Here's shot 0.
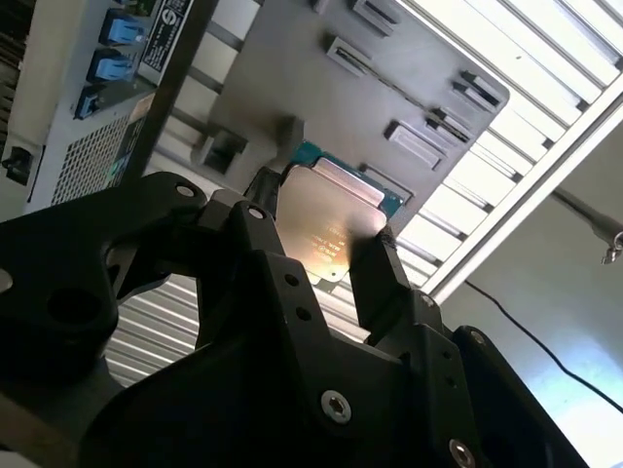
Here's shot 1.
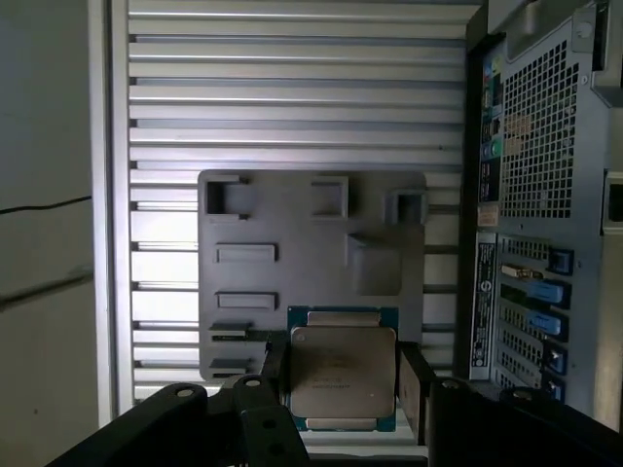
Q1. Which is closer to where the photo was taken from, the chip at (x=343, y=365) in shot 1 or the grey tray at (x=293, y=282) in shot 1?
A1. Between the chip at (x=343, y=365) in shot 1 and the grey tray at (x=293, y=282) in shot 1, the one closer to the camera is the chip.

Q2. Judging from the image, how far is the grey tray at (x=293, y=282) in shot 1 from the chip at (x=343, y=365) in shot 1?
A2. distance from the grey tray at (x=293, y=282) in shot 1 to the chip at (x=343, y=365) in shot 1 is roughly 21.9 centimetres

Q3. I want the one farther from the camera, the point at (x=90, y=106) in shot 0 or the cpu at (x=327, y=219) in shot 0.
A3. Between the point at (x=90, y=106) in shot 0 and the cpu at (x=327, y=219) in shot 0, the more distant from the lens is the point at (x=90, y=106) in shot 0.

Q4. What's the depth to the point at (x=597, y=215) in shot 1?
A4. The depth of the point at (x=597, y=215) in shot 1 is 20.7 centimetres.

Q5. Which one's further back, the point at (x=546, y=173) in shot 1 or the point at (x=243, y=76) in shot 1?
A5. Between the point at (x=546, y=173) in shot 1 and the point at (x=243, y=76) in shot 1, the one lying at greater depth is the point at (x=243, y=76) in shot 1.

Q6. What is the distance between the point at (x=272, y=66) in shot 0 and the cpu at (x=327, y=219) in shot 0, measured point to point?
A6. The distance from the point at (x=272, y=66) in shot 0 to the cpu at (x=327, y=219) in shot 0 is 22.5 centimetres.

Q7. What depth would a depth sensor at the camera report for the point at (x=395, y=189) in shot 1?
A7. The depth of the point at (x=395, y=189) in shot 1 is 36.8 centimetres.

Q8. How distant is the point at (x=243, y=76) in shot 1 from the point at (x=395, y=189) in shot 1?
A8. The 3D distance between the point at (x=395, y=189) in shot 1 and the point at (x=243, y=76) in shot 1 comes to 18.0 centimetres.

